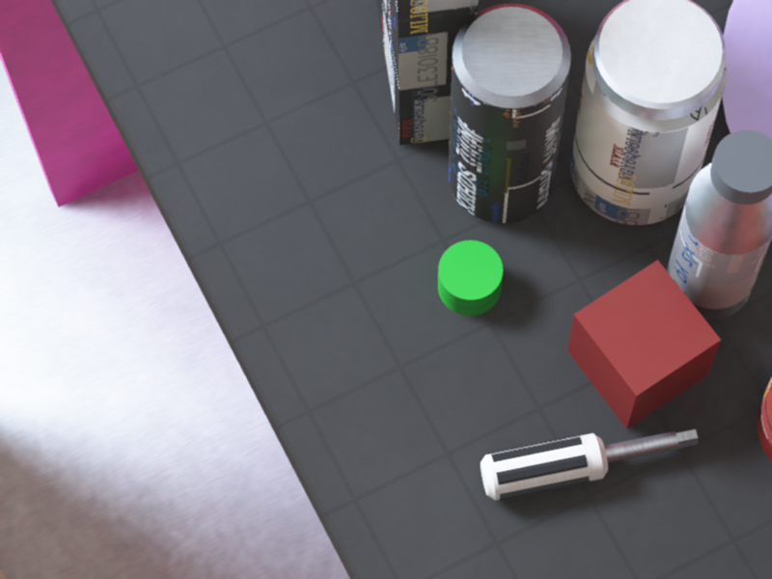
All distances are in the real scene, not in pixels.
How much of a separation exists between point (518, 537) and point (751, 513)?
0.363ft

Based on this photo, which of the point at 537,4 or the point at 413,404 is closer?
the point at 413,404

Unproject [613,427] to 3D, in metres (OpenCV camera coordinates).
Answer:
(0.109, 0.066, 1.034)

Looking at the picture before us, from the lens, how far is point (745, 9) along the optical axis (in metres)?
1.100

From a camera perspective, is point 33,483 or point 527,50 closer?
point 527,50

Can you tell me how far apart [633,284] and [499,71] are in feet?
0.415

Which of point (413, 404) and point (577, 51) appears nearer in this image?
point (413, 404)

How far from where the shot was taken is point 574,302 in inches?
41.67

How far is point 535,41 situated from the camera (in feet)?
3.155

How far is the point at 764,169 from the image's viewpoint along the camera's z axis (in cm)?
93.4

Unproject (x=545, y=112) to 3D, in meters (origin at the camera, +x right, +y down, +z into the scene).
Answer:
(0.072, -0.080, 0.968)

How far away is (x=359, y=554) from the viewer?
1.012 meters

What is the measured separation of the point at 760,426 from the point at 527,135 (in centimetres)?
18.1

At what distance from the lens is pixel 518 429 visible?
1034 mm

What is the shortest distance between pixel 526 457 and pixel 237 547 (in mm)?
870

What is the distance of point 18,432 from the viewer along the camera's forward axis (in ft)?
6.180

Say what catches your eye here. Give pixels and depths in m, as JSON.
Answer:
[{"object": "cylinder", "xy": [470, 278], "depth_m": 1.041}, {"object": "block", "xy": [642, 344], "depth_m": 0.998}]

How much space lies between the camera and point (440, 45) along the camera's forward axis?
1000 mm
